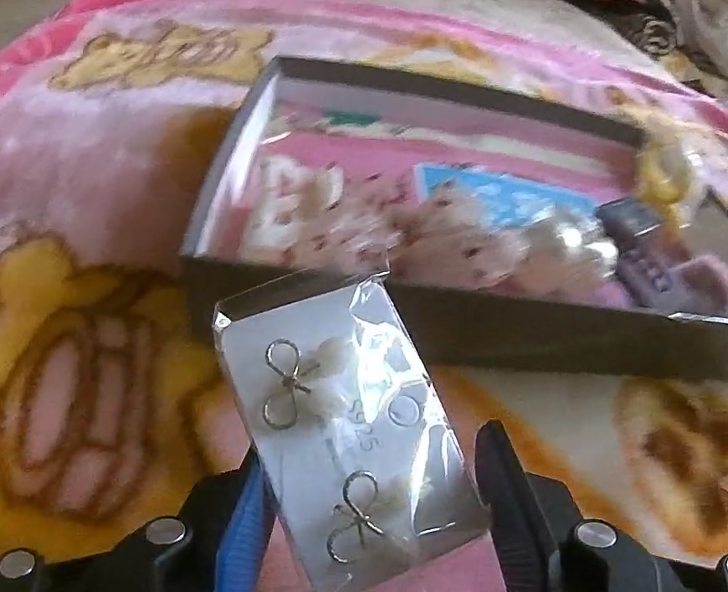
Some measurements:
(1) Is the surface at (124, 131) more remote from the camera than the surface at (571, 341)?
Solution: Yes.
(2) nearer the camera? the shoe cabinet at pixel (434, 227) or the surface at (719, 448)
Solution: No shoe cabinet visible.
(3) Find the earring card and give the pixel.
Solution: (351, 429)
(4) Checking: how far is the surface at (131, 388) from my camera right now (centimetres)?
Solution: 16.2
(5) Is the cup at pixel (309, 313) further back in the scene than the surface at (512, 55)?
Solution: Not in frame.
